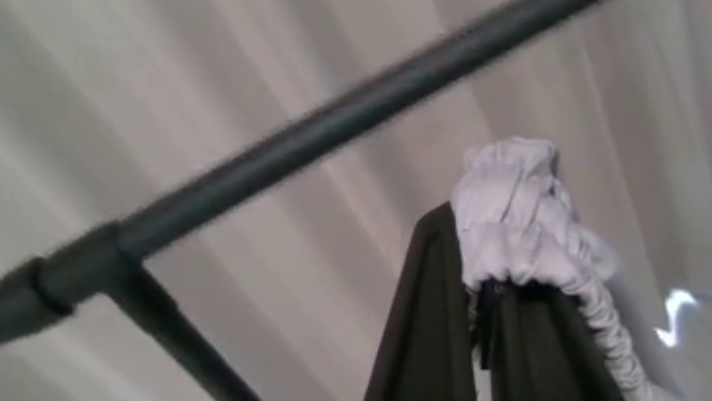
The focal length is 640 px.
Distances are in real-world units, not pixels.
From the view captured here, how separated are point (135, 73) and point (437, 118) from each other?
1.668 ft

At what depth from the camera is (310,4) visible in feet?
3.298

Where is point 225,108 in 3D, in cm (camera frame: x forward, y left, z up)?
(104.0, 20.4, 14.4)

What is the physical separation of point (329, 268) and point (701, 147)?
0.792 metres

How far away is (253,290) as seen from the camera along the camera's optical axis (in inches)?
49.43

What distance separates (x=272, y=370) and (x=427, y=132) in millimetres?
582

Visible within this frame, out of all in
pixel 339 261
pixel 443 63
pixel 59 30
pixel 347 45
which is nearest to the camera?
pixel 443 63

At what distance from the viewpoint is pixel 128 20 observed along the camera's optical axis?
0.916 metres

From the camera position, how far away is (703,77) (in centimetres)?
123.5

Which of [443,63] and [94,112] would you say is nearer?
[443,63]

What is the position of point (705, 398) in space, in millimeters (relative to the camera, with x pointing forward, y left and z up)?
(1259, -732, -414)

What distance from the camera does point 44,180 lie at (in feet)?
3.279

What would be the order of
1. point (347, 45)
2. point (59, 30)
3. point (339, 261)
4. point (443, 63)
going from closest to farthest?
point (443, 63)
point (59, 30)
point (347, 45)
point (339, 261)

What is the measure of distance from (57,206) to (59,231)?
1.72 inches

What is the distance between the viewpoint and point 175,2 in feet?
3.037

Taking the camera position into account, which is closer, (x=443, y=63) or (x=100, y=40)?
(x=443, y=63)

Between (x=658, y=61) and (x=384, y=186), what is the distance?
1.857 feet

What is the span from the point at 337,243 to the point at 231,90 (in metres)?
0.370

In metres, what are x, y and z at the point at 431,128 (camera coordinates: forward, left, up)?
(1.174, -0.138, 0.132)

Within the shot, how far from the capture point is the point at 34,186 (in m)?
0.998

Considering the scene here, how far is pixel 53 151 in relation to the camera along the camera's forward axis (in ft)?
3.202

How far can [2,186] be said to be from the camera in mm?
980

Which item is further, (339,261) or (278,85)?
(339,261)
